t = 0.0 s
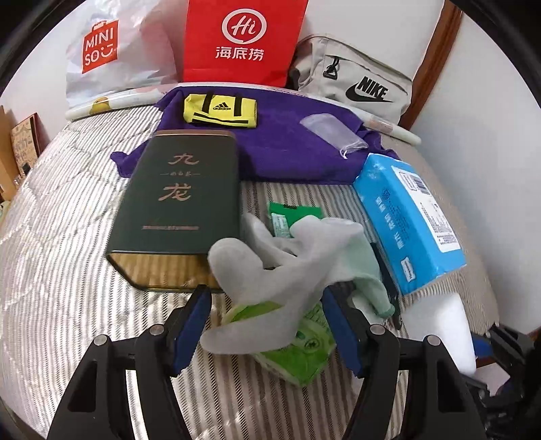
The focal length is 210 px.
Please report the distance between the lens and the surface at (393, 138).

Approximately 44.1 centimetres.

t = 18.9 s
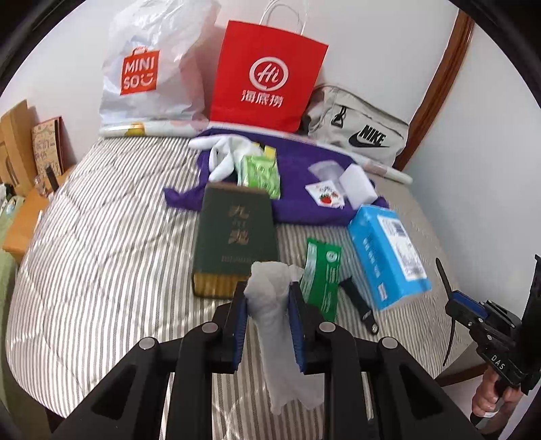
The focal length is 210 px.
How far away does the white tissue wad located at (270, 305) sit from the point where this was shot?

Approximately 10.0 centimetres.

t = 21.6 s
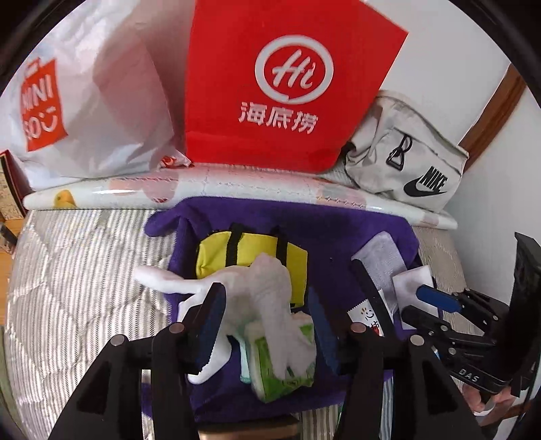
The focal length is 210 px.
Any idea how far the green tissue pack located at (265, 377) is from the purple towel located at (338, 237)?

Approximately 19.1 centimetres.

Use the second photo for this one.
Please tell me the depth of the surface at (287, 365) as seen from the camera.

Approximately 9.2 centimetres.

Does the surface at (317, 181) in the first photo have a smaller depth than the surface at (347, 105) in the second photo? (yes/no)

Yes.

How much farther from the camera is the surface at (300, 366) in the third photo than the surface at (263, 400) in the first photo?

2.2 centimetres.

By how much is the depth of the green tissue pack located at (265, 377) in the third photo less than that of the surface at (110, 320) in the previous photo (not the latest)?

3.0 centimetres.

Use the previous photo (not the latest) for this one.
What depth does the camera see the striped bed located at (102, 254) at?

Approximately 19.9 centimetres.

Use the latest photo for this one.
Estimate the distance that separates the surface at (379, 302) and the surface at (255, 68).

Approximately 30.4 centimetres.

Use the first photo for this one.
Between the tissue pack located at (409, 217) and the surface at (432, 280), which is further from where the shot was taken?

The tissue pack located at (409, 217).

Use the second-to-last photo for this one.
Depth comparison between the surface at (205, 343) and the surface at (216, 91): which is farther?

The surface at (216, 91).

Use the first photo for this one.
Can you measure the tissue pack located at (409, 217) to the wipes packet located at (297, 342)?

Approximately 15.2 centimetres.

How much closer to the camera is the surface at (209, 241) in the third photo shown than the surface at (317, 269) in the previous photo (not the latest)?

8.5 centimetres.

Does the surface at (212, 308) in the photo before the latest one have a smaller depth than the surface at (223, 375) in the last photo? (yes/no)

No.

